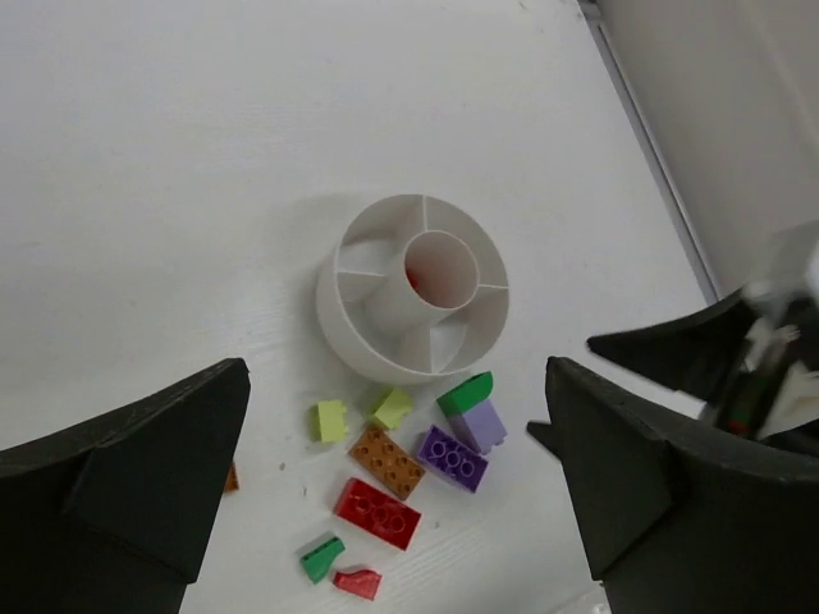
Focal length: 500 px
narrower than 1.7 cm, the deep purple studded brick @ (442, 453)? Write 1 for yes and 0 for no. 0
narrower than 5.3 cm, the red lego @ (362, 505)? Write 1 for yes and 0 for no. 1
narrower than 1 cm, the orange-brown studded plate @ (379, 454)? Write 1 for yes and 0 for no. 0
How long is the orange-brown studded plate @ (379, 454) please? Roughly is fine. About 6 cm.
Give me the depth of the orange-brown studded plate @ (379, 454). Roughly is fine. About 42 cm.
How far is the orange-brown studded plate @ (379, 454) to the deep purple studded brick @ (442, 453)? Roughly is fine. About 5 cm.
